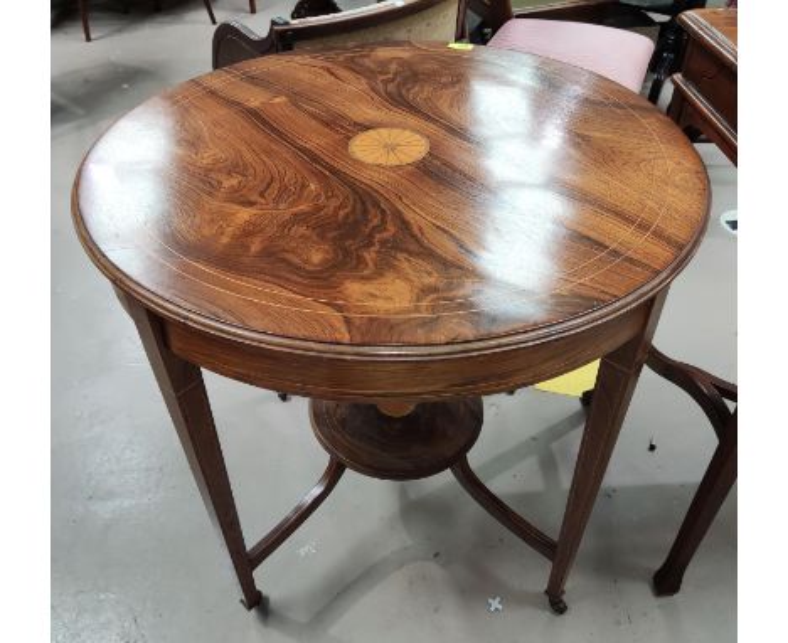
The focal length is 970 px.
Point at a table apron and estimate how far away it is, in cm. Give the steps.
Location: (401, 369)
Edges: (179, 356), (640, 329)
Apparent size = sqrt((640 - 179)**2 + (356 - 329)**2) = 462 px
Physical size ~ 56.0 cm
Depth = focal length * physical size / apparent size = 970 * 56.0 / 462 = 117.6 cm
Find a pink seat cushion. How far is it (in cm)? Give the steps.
Location: (581, 47)
Edges: (499, 29), (647, 61)
Apparent size = sqrt((647 - 499)**2 + (61 - 29)**2) = 151 px
Physical size ~ 36.8 cm
Depth = focal length * physical size / apparent size = 970 * 36.8 / 151 = 236.4 cm
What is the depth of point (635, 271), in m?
1.195
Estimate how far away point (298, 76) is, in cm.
162.8
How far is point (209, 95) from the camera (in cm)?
155.1
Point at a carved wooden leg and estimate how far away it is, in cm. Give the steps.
Location: (600, 445)
Edges: (553, 606), (660, 293)
Apparent size = sqrt((660 - 553)**2 + (606 - 293)**2) = 331 px
Physical size ~ 47.8 cm
Depth = focal length * physical size / apparent size = 970 * 47.8 / 331 = 140.1 cm
